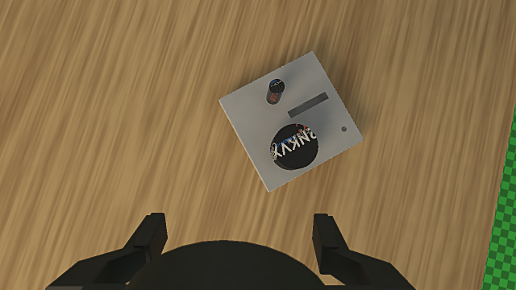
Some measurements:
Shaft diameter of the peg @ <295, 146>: 3.6 cm
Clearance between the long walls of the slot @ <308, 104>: 0.7 cm
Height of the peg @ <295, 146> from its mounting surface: 2.9 cm
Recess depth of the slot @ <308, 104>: 1.0 cm
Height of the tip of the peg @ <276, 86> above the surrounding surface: 3.5 cm
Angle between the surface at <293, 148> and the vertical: 90°
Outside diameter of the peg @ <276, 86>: 1.2 cm
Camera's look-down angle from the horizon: 83°
